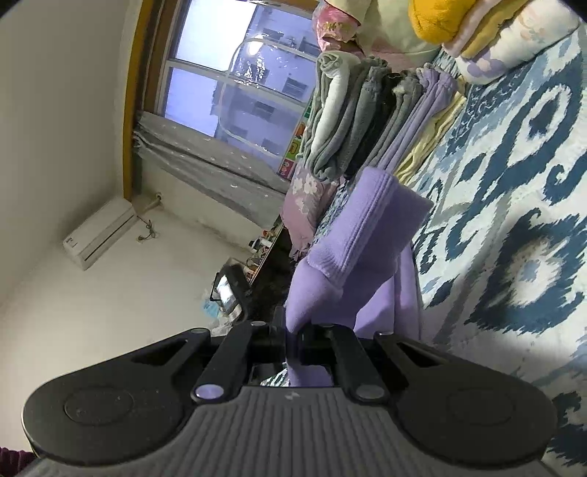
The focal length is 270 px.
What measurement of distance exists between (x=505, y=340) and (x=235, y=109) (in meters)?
2.051

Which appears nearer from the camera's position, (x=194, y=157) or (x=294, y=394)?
(x=294, y=394)

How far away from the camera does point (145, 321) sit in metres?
1.863

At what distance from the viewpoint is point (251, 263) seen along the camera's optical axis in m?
2.313

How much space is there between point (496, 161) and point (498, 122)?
56 millimetres

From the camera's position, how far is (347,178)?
49.6 centimetres

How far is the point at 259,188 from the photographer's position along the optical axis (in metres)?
2.037

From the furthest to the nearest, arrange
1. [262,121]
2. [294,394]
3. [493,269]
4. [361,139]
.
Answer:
[262,121]
[361,139]
[493,269]
[294,394]

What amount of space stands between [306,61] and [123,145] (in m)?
1.708

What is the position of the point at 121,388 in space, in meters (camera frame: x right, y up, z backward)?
(-0.040, -0.033, -0.050)

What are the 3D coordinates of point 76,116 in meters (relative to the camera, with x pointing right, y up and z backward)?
(-1.617, 0.994, -1.409)

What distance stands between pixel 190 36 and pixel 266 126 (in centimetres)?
100.6

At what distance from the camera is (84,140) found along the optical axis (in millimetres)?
1622

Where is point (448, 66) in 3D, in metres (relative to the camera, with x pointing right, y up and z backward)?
(0.332, 0.382, -0.408)

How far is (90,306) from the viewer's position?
1734mm

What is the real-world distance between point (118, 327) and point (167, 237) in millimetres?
1005

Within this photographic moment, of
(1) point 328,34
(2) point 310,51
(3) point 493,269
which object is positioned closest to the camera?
(3) point 493,269

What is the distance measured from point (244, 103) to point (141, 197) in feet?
5.209

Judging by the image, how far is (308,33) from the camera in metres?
1.339

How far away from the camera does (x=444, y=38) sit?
0.631 ft

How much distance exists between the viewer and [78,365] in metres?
1.405

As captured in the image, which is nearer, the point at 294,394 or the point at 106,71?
the point at 294,394

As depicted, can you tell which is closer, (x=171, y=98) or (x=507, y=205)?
(x=507, y=205)
